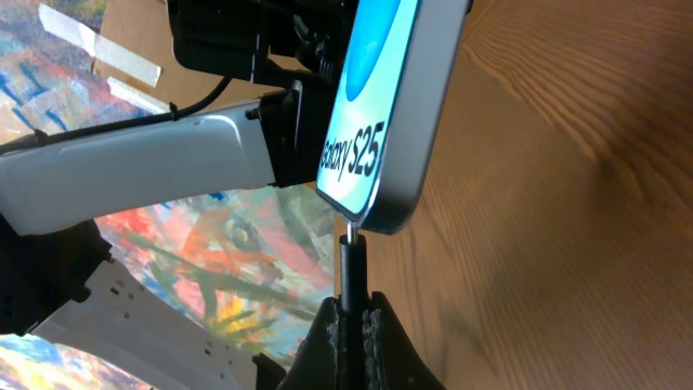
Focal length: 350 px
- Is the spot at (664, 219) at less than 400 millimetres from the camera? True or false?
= true
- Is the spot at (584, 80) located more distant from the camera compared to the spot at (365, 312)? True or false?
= true
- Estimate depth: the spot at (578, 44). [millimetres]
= 417
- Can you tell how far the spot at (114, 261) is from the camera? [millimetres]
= 321
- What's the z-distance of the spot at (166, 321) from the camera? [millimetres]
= 333
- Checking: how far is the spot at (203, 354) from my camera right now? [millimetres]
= 342
